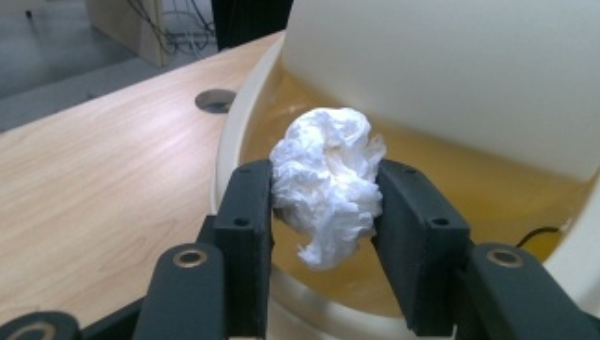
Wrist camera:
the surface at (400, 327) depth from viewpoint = 4 inches
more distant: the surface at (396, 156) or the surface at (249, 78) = The surface at (249, 78)
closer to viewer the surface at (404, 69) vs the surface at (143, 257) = The surface at (404, 69)
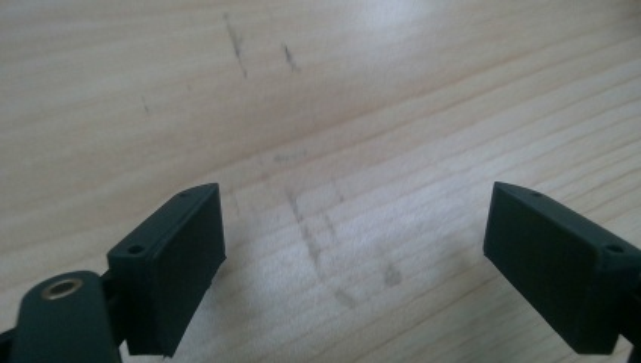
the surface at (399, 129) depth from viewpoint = 6 inches
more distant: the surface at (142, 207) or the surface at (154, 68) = The surface at (154, 68)
